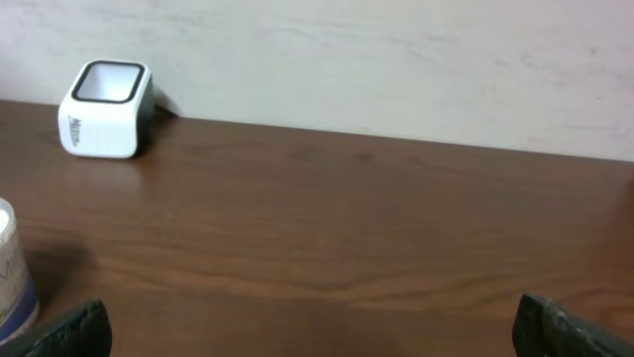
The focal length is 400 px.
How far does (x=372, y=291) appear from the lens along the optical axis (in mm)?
336

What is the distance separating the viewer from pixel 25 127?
0.519 metres

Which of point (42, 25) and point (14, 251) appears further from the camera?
point (42, 25)

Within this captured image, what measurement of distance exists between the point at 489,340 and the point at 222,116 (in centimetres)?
46.5

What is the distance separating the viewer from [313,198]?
45.1 cm

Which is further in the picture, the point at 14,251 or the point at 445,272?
the point at 445,272

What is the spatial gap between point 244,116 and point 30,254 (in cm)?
35.0

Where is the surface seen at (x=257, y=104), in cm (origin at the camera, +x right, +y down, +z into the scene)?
(-8.9, -11.2, 60.1)

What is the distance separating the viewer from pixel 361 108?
610 millimetres

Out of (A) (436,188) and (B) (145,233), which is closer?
(B) (145,233)

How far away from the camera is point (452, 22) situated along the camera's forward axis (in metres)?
0.554

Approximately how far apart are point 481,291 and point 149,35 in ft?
1.700

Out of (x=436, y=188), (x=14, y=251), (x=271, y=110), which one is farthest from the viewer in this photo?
(x=271, y=110)

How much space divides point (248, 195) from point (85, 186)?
0.571 ft

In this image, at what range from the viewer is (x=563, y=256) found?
16.23 inches

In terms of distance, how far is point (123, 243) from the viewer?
0.351 meters

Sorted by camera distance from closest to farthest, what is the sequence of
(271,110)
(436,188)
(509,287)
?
(509,287) < (436,188) < (271,110)

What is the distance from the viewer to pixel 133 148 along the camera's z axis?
1.532 feet

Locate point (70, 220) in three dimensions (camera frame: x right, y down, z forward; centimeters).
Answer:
(-23.2, 4.0, 36.7)

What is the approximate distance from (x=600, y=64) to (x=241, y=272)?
1.934 ft

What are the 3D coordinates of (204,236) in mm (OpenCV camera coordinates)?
(-105, 55, 371)

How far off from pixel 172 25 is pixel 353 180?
32.5cm

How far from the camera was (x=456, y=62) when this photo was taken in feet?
1.903
